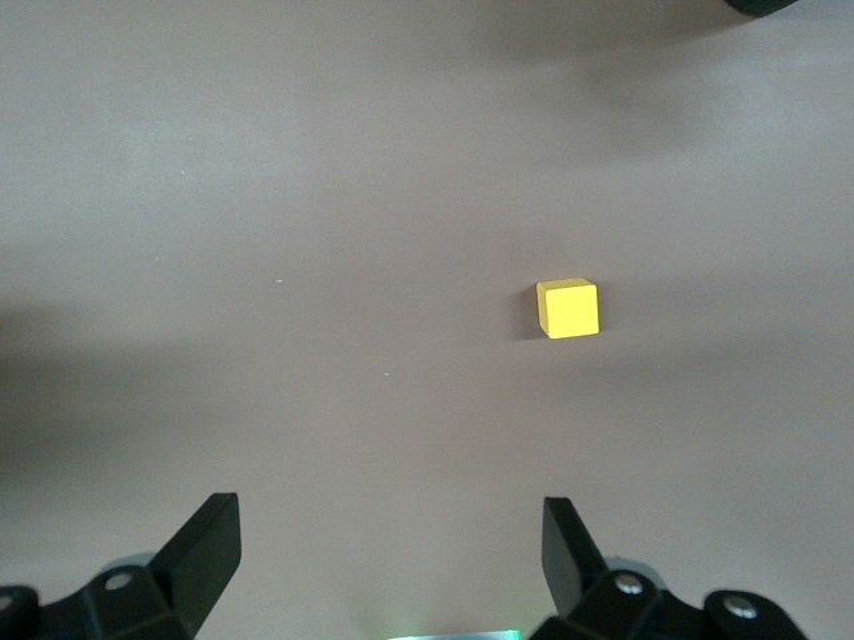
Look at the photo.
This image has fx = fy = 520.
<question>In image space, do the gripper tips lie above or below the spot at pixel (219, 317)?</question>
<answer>The gripper tips appear below the spot at pixel (219, 317) in the photo.</answer>
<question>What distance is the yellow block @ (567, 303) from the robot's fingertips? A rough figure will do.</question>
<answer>I estimate 37 cm.</answer>
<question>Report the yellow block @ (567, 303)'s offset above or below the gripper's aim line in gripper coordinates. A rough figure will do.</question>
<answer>The gripper should go 4 cm up.</answer>
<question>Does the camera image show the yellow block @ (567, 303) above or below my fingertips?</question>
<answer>The yellow block @ (567, 303) appears above the fingertips in the camera image.</answer>
